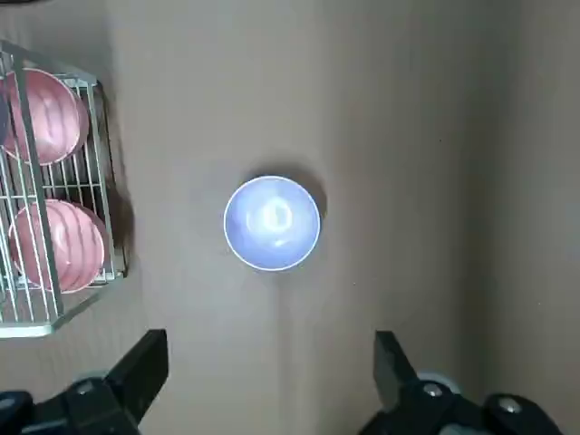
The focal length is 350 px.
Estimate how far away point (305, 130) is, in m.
0.522
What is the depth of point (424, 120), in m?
0.516
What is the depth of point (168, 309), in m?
0.577
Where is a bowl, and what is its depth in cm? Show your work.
Position in the image: (270, 217)
Edges: (224, 223), (320, 223)
Apparent size = 320 - 224 = 96 px
Real size ≈ 13.9 cm
Distance = focal length × real size / apparent size = 350 × 13.9 / 96 = 50.7 cm
